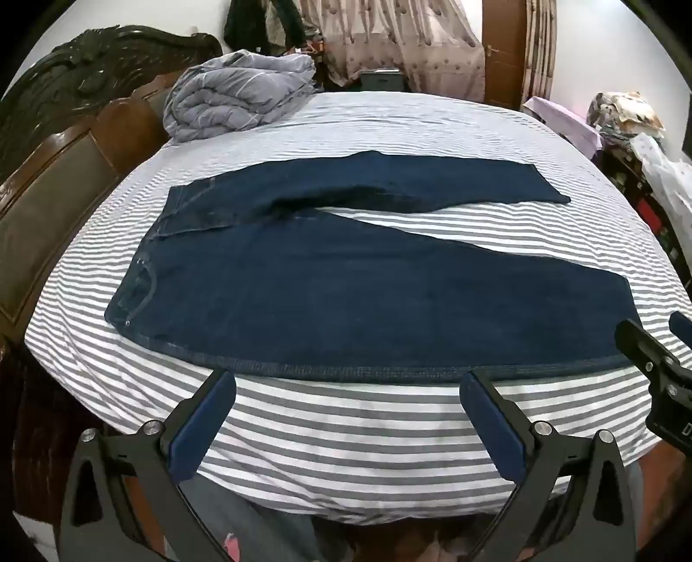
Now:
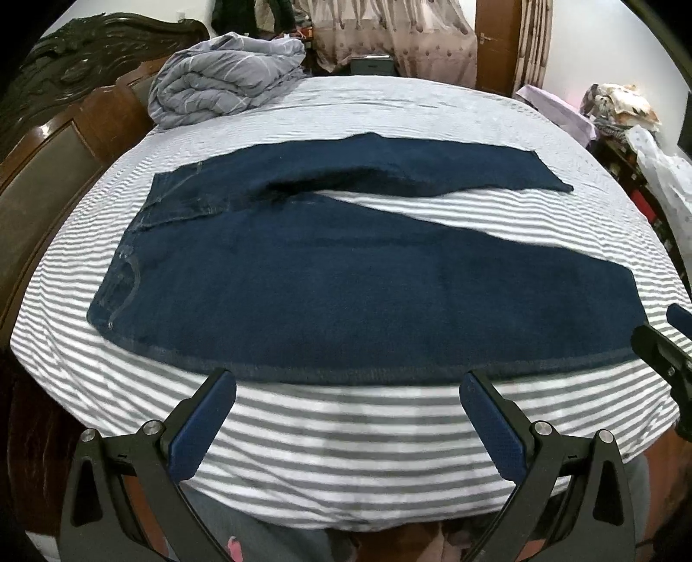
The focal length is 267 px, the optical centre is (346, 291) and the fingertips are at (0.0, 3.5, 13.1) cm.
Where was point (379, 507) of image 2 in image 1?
[368, 496]
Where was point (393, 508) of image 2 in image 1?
[384, 498]
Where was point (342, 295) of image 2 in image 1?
[339, 302]
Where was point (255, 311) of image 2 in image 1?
[260, 314]
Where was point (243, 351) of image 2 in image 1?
[249, 349]
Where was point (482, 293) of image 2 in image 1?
[469, 302]
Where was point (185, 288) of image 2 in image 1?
[198, 293]
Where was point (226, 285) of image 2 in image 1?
[236, 291]
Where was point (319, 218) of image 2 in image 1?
[320, 232]
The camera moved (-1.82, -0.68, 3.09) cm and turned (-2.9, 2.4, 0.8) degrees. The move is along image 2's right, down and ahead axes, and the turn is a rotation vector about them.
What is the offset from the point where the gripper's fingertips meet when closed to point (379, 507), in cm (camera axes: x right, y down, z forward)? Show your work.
Same point in image 1: (368, 496)
Lens distortion: too large to triangulate
Estimated depth ≈ 16.8 cm
Right of the camera ≈ 2.7 cm
Down from the camera ≈ 18.0 cm
Offset = (right, down, depth) − fingertips = (2.7, 18.0, 16.8) − (0.0, 3.5, 13.1) = (2.7, 14.5, 3.7) cm
If I closed now, would that point be between the fingertips? no
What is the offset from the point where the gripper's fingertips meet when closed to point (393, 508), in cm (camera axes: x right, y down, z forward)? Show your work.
Same point in image 1: (384, 498)
Lens distortion: too large to triangulate
Estimated depth ≈ 16.7 cm
Right of the camera ≈ 4.0 cm
Down from the camera ≈ 18.2 cm
Offset = (right, down, depth) − fingertips = (4.0, 18.2, 16.7) − (0.0, 3.5, 13.1) = (4.0, 14.7, 3.6) cm
If I closed now, would that point be between the fingertips? no
